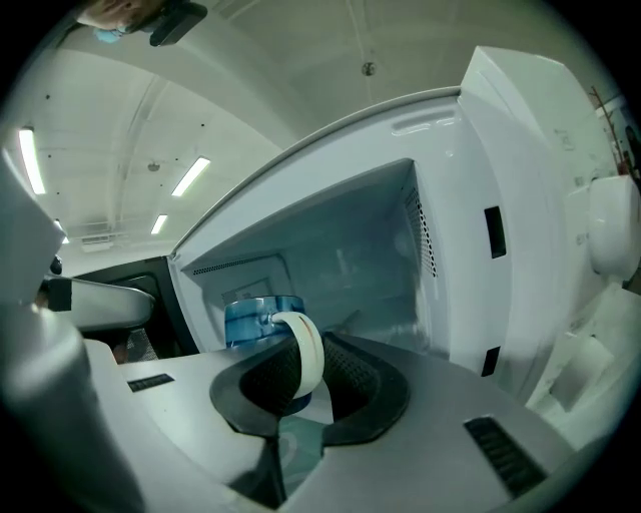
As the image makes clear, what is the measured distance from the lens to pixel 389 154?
0.190 ft

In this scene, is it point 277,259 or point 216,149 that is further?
point 216,149

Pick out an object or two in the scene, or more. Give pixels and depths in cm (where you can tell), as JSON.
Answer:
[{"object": "blue cup", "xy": [254, 319]}, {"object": "round knob", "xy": [610, 240]}, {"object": "white handle", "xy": [305, 356], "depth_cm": 9.1}]

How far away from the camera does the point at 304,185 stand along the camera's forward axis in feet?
0.25

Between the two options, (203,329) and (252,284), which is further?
(252,284)

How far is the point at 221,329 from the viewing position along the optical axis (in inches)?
8.36

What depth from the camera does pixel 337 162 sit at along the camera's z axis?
0.07m

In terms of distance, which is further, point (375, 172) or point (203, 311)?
point (203, 311)

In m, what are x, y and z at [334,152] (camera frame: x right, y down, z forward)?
(0.007, -0.051, 0.066)

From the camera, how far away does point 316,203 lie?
0.311 ft

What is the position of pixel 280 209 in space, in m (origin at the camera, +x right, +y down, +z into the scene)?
(-0.024, -0.028, 0.088)

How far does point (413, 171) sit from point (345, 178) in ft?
0.12

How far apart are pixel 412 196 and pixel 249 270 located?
312 mm

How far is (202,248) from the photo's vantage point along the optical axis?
0.13 metres

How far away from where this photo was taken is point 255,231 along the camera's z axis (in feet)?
0.39

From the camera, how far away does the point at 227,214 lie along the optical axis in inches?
4.17

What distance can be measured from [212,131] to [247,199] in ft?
11.04

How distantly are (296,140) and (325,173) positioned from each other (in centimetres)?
179.4
